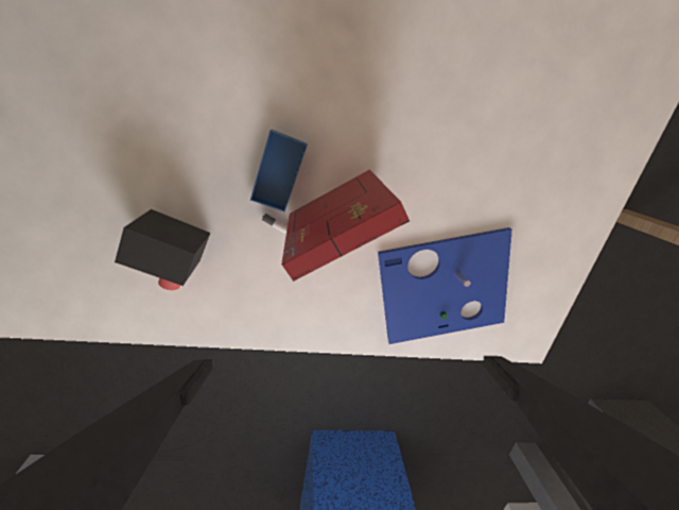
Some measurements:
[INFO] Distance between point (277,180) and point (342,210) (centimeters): 12.0
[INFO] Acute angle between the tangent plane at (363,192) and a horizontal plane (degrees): 90
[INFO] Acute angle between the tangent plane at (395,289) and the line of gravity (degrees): 90
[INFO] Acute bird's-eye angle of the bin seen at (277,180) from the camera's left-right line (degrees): 68
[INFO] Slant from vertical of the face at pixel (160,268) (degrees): 90
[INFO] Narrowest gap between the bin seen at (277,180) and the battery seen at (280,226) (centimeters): 1.4
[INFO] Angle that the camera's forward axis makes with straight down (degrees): 26
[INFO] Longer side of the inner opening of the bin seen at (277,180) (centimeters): 8.3
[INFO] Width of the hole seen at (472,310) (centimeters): 3.6
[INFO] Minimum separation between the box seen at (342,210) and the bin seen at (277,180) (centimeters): 0.8
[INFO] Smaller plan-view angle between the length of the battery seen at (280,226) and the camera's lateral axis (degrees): 35
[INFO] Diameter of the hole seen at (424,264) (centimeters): 4.8
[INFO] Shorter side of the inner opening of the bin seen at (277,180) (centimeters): 4.1
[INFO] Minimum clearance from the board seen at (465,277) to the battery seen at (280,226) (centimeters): 12.1
